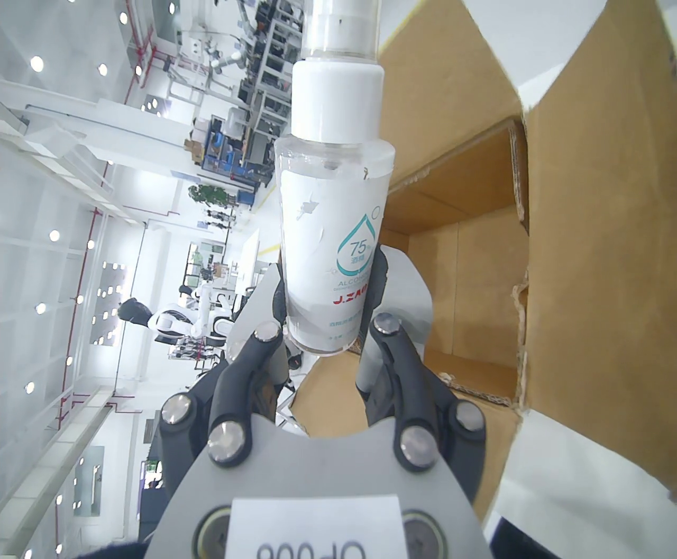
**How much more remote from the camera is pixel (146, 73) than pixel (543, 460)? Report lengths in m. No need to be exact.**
Approximately 5.5 m

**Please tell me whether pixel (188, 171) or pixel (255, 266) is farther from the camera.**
Pixel (188, 171)

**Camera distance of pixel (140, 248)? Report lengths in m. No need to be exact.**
Approximately 6.9 m

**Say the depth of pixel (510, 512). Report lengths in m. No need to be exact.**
Approximately 0.3 m

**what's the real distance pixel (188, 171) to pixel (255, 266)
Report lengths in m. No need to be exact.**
Approximately 4.8 m

